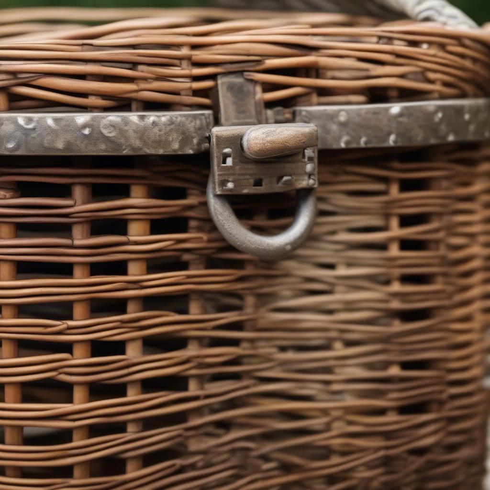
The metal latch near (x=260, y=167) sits 0.525 meters from the camera.
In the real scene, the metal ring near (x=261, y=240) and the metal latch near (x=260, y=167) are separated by 0.039 meters, point to point.
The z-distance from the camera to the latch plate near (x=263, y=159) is 0.520 meters.
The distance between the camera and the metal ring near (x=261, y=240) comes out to 0.523 meters.
